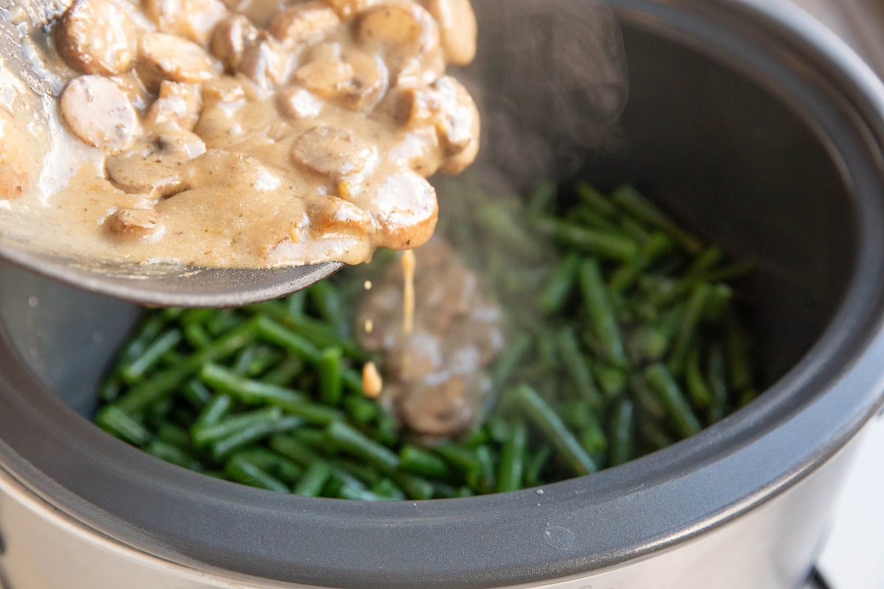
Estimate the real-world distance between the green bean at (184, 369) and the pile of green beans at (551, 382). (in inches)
5.3
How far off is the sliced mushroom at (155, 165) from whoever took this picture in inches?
14.2
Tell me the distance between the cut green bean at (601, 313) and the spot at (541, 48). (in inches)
4.0
